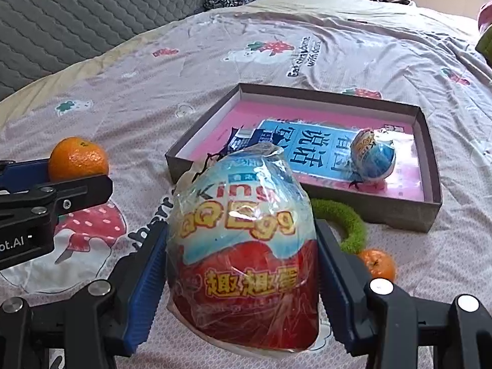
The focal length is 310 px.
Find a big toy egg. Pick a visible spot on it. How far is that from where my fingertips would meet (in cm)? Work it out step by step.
Where the fingertips would meet: at (243, 232), depth ~ 12.9 cm
Big toy egg: at (242, 249), depth ~ 8.4 cm
Forward = object depth - fingertip depth = 8.4 - 12.9 = -4.5 cm
Right of the fingertips ~ -0.1 cm
Down from the fingertips ~ -0.8 cm
Total distance = sqrt(forward**2 + right**2 + down**2) = sqrt((-4.5)**2 + (-0.1)**2 + (-0.8)**2) = 4.6 cm
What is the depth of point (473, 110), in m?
0.442
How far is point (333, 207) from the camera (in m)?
0.276
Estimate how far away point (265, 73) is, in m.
0.604
